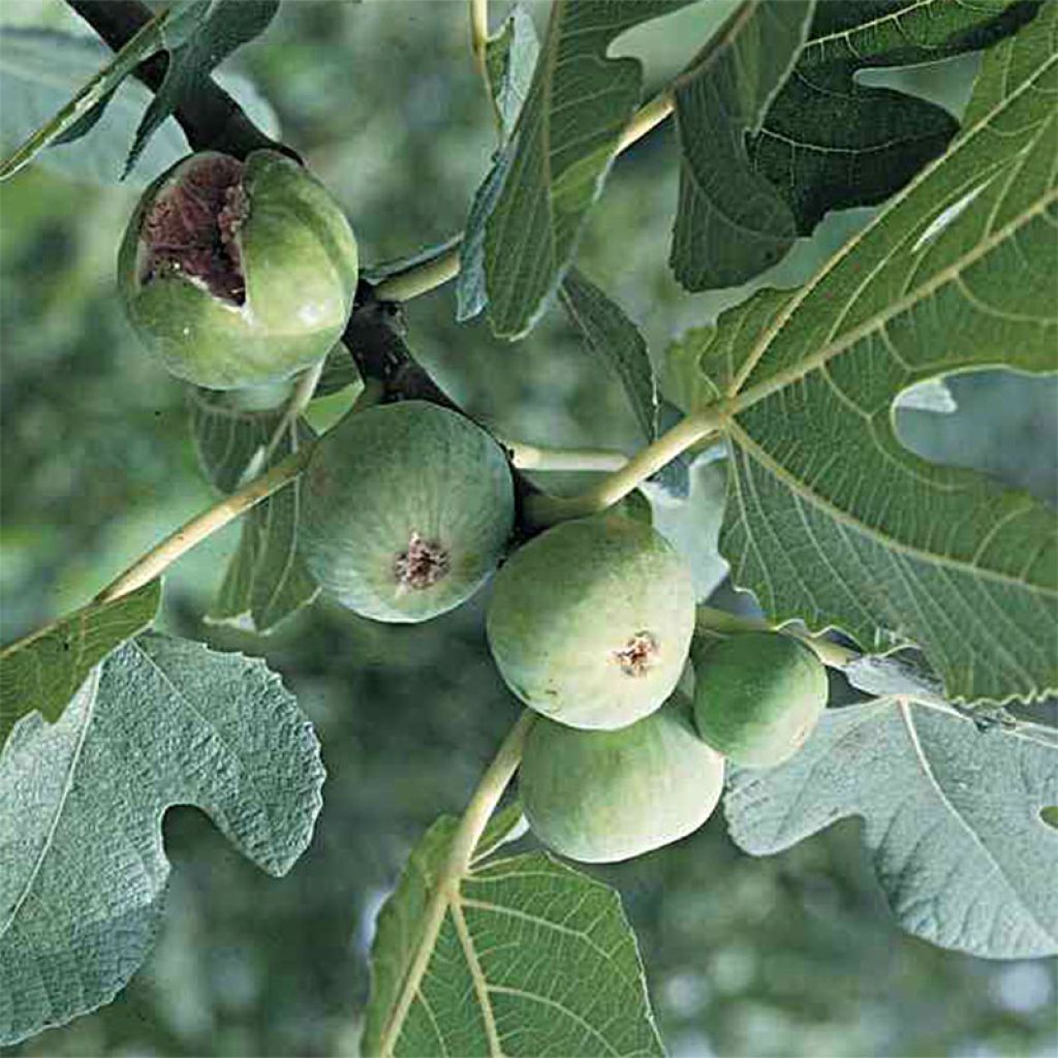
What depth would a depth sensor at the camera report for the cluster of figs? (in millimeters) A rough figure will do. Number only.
576
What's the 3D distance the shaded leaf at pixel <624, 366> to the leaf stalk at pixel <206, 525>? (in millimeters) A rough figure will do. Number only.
97
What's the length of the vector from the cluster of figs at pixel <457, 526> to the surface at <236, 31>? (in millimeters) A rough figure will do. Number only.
132
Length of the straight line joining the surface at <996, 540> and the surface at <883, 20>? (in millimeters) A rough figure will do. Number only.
118
